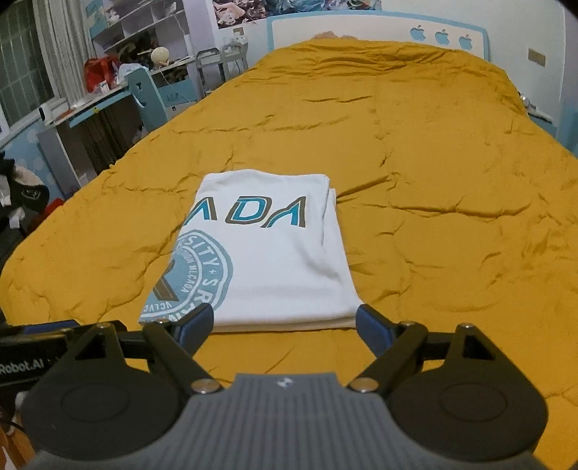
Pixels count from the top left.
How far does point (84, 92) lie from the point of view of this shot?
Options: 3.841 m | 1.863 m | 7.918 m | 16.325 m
1.863 m
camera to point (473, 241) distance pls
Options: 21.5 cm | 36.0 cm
36.0 cm
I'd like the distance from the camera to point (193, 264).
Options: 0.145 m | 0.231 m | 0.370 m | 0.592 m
0.370 m
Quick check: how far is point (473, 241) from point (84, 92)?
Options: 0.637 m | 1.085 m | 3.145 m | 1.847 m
3.145 m
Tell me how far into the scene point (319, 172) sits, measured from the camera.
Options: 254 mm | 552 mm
552 mm
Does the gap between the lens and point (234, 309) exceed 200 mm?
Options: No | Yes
Yes
